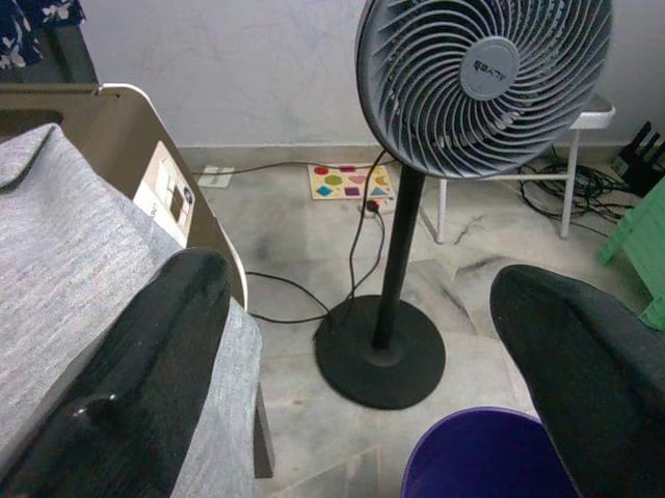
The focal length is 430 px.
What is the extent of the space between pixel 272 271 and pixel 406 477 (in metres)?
0.687

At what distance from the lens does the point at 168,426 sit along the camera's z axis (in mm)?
68

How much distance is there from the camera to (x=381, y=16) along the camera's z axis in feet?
1.283

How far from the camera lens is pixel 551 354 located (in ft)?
0.260

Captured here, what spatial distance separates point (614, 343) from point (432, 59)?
0.414 m

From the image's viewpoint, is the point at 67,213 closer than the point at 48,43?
Yes

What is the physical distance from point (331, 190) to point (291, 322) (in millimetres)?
526

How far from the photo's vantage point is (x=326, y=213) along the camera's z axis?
1.279 metres

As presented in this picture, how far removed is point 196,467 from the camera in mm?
134

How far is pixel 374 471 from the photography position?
78.4 cm

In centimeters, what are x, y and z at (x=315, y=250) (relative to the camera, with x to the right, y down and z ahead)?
(-5.8, -0.1, 116.7)

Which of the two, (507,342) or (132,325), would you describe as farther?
(507,342)

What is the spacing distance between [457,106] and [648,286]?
2.898ft

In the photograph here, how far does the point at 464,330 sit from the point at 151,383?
39.94 inches

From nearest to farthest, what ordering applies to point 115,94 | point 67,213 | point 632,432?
1. point 632,432
2. point 67,213
3. point 115,94

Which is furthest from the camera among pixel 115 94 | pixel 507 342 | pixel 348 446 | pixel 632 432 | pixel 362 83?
pixel 348 446

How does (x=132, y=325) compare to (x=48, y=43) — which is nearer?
(x=132, y=325)

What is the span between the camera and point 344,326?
3.174ft

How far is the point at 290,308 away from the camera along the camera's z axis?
3.356 feet

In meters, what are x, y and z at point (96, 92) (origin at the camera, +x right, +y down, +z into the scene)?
(-0.154, -0.101, 0.269)

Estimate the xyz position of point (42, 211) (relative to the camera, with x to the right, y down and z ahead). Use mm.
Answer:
(-104, -14, 149)

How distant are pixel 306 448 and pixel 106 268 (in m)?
0.763

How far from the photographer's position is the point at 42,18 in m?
0.828
